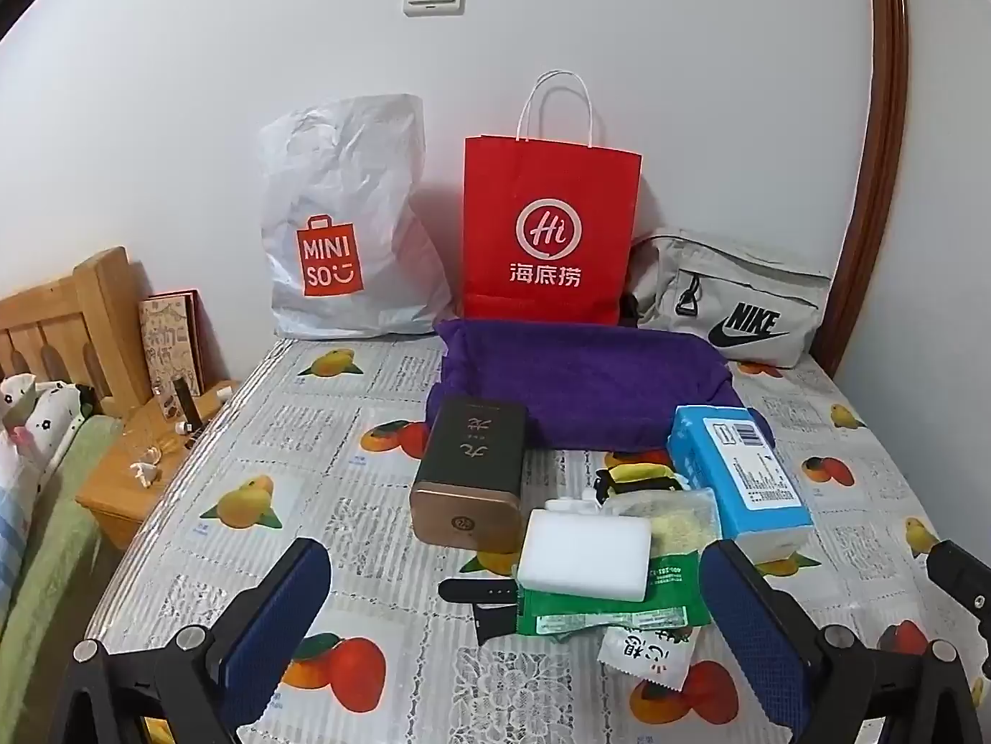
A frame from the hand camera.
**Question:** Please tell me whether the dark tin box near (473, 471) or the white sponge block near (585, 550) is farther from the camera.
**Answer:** the dark tin box

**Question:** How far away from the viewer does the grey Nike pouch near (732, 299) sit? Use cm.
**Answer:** 57.1 centimeters

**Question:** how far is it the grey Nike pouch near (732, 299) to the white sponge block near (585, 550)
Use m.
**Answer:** 0.483 meters

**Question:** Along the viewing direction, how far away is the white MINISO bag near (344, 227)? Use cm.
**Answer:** 45.3 centimeters

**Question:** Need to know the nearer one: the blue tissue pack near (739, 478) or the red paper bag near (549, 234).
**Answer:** the blue tissue pack

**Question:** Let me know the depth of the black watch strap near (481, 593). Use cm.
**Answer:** 30.5 centimeters

